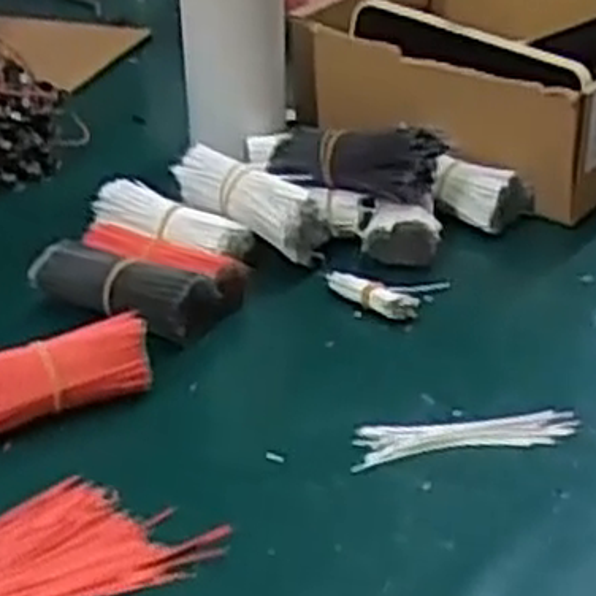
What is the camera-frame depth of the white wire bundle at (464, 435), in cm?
50.8
